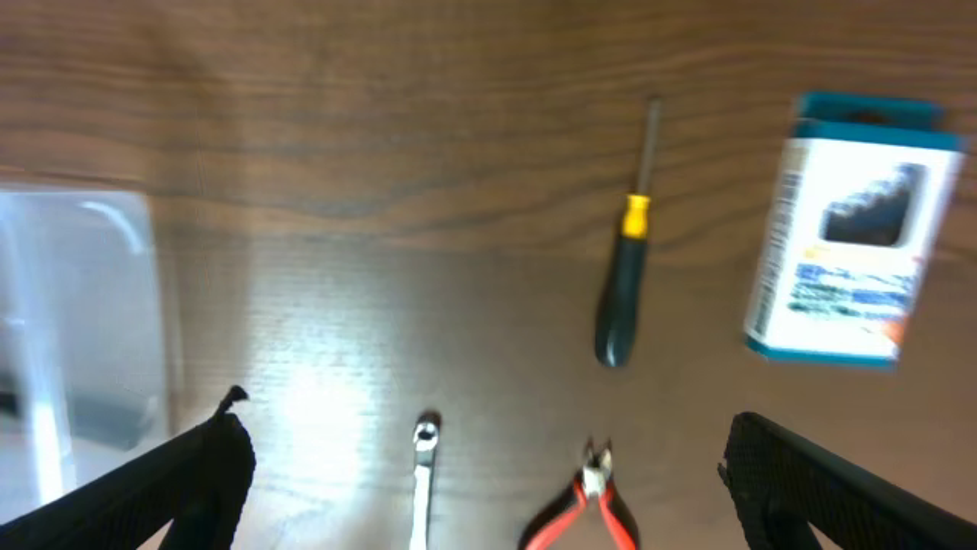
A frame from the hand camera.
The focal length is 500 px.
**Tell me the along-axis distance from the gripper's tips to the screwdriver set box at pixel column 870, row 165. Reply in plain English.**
Looking down the gripper's axis, the fingertips are behind the screwdriver set box at pixel column 870, row 165 by 7.3in.

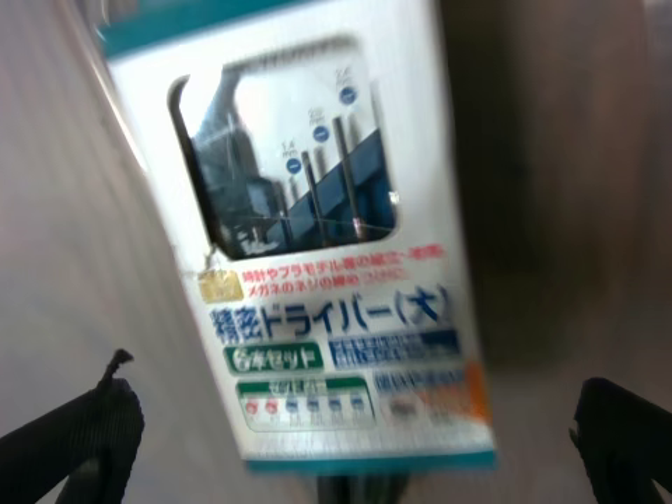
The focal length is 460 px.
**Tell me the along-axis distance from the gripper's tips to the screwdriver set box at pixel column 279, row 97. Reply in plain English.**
Looking down the gripper's axis, the fingertips are behind the screwdriver set box at pixel column 279, row 97 by 1.3in.

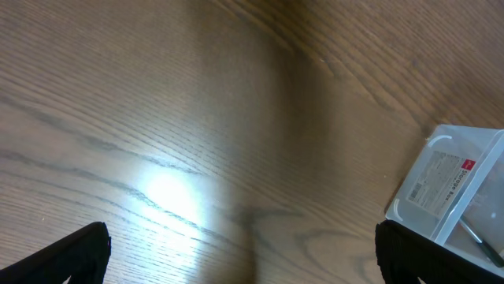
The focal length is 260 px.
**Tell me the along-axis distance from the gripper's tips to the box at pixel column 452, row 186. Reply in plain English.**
Looking down the gripper's axis, the fingertips are behind the box at pixel column 452, row 186 by 7.2in.

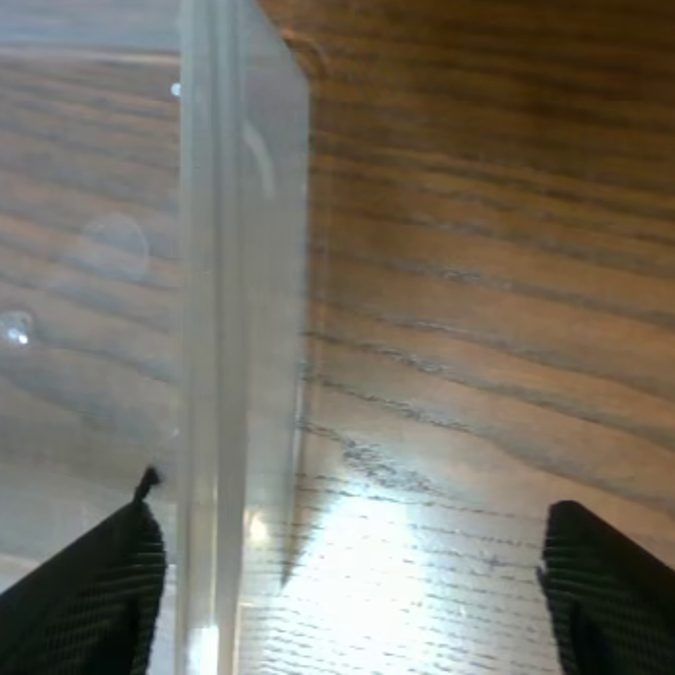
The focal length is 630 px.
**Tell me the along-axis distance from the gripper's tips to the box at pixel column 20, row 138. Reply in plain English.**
Looking down the gripper's axis, the fingertips are behind the box at pixel column 20, row 138 by 4.4in.

